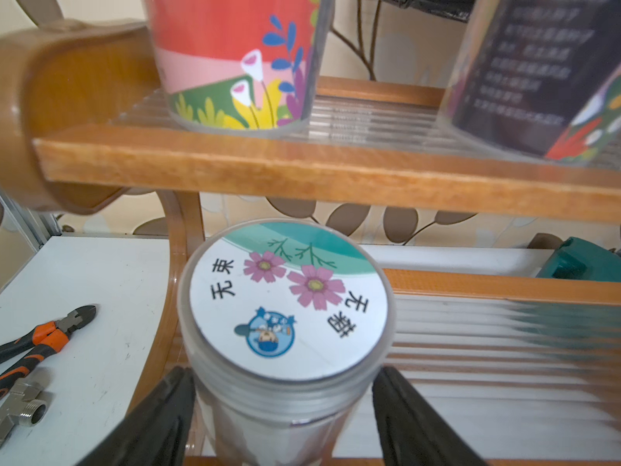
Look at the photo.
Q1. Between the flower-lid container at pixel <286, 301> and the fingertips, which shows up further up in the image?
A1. The flower-lid container at pixel <286, 301>.

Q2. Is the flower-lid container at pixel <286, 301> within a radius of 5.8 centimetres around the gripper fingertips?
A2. Yep.

